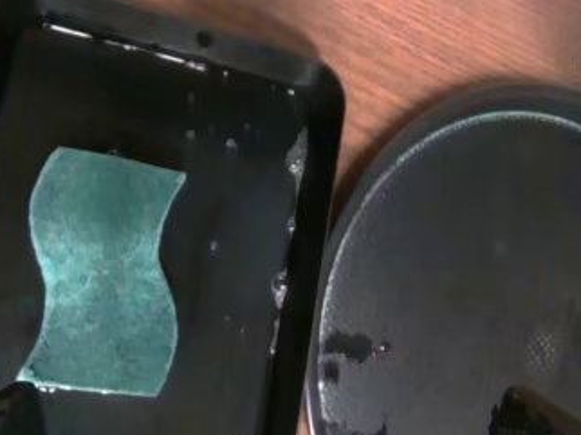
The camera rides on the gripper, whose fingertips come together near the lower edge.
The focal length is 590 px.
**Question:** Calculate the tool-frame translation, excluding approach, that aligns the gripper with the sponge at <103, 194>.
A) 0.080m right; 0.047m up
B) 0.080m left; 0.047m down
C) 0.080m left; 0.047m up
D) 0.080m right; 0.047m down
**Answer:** B

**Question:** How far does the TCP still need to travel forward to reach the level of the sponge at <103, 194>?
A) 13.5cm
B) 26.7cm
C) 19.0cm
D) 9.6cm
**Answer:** C

